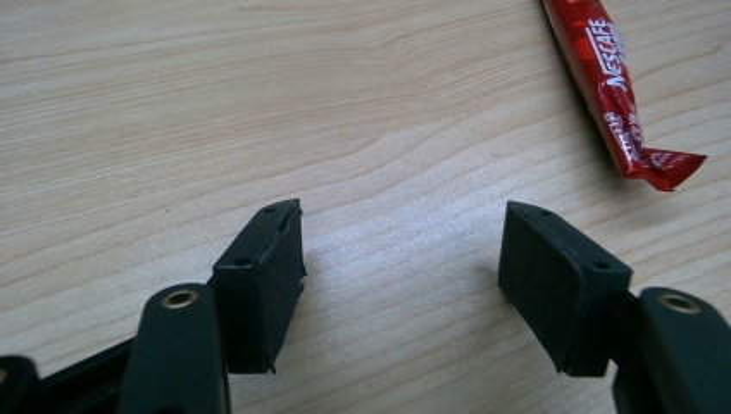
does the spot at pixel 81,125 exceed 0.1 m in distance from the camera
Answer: yes
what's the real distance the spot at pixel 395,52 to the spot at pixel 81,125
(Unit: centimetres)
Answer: That's roughly 12.4 cm.
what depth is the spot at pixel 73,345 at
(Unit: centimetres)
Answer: 9.8 cm, roughly.
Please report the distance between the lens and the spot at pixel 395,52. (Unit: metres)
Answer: The spot at pixel 395,52 sits about 0.158 m away.
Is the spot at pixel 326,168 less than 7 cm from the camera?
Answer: no
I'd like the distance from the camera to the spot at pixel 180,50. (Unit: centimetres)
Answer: I'd say 15.8 cm.
